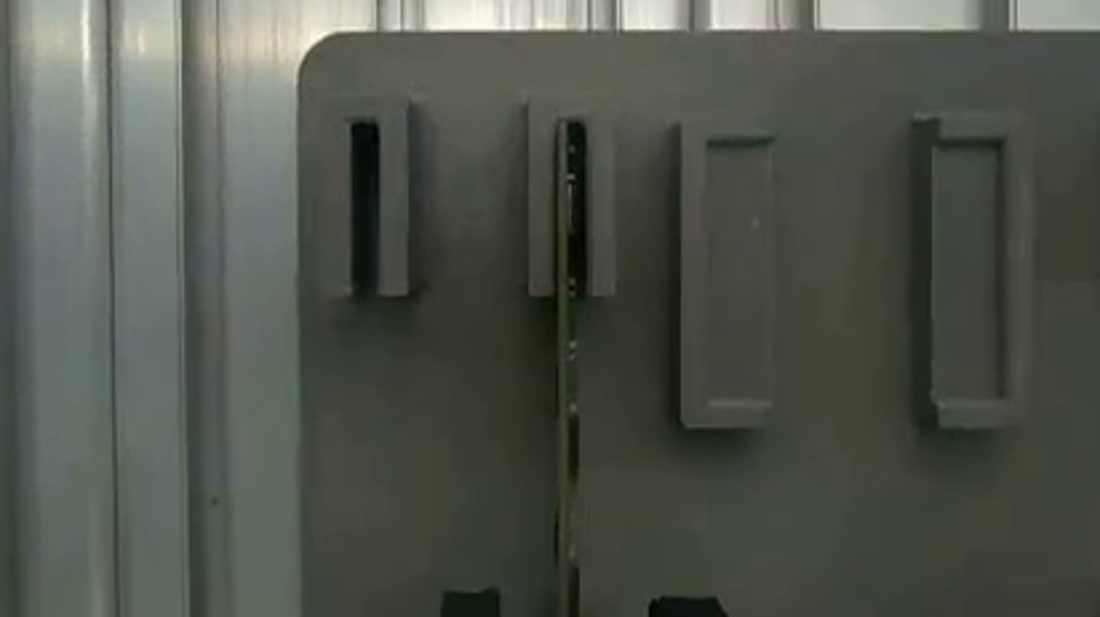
how wide would u say the slotted grey bracket at (x=970, y=156) is Probably around 0.8 inches.
What is the longest measurement of the slotted grey bracket at (x=970, y=156)? Roughly 2.3 inches at its longest.
Checking: how far is the slotted grey bracket at (x=970, y=156) from the grey fixture plate at (x=911, y=570)? 3.2 inches
Distance of the slotted grey bracket at (x=970, y=156) from the lens? Roughly 7.8 inches.
What's the z-distance of the grey fixture plate from the camera? The grey fixture plate sits about 8.2 inches away.
